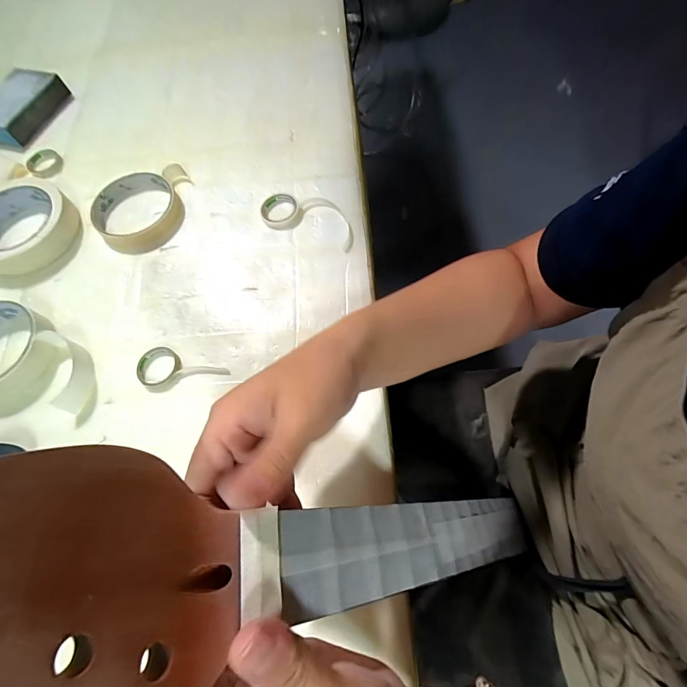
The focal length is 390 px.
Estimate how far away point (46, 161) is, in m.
0.424
